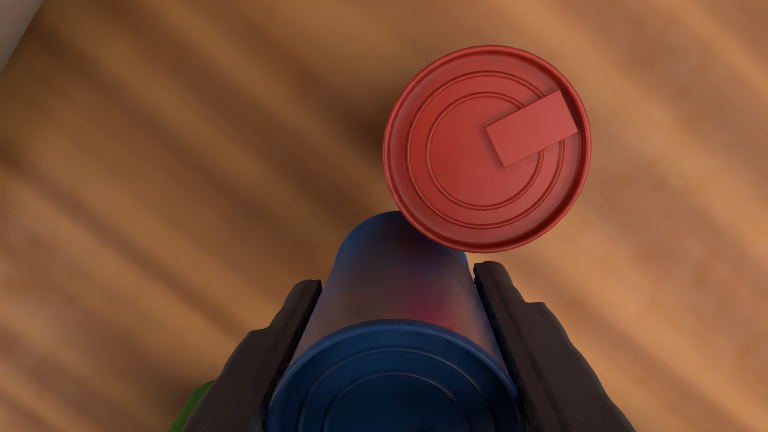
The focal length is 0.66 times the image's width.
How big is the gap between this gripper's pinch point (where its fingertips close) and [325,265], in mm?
91

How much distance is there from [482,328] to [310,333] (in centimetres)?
4.4

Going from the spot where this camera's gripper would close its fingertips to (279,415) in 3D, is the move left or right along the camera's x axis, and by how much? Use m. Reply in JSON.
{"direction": "left", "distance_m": 0.031}

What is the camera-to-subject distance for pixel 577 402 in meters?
0.104

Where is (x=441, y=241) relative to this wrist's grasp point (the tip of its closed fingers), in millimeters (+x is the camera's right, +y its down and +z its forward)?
(11, -25, -47)

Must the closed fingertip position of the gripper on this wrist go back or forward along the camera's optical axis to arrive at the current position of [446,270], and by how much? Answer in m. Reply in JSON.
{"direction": "back", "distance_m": 0.045}

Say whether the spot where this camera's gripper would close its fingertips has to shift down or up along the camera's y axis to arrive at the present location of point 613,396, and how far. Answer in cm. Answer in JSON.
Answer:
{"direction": "down", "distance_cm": 7.1}

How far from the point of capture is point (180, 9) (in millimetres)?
262

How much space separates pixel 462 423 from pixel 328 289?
60 mm

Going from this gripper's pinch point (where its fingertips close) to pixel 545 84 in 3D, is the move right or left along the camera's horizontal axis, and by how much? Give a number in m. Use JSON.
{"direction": "right", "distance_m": 0.041}

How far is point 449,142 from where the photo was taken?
15.6 cm

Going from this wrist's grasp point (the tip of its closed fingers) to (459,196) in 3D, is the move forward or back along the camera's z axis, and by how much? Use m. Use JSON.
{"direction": "back", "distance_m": 0.046}

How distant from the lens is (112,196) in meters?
0.285

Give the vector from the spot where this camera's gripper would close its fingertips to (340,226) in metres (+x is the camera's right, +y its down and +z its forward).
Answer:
(-0.030, -0.027, 0.077)

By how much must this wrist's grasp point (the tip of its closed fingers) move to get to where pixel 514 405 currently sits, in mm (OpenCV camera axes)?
(23, 10, -88)

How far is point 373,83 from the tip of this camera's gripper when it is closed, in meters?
0.118

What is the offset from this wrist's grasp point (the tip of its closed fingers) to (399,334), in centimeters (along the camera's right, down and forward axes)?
(-0.3, -0.7, -9.0)

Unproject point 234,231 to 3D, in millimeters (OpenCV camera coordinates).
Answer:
(-83, 9, 286)

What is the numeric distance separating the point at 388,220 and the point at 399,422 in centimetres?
10.4

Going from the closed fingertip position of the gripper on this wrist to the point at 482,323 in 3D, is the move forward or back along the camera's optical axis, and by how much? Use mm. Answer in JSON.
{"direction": "back", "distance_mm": 68}
